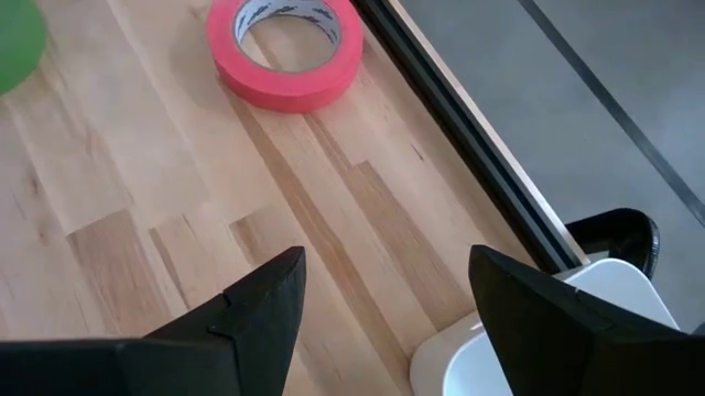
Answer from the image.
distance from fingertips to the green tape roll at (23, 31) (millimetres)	322
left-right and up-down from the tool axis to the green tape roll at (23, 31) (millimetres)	left: 252, then up: 79
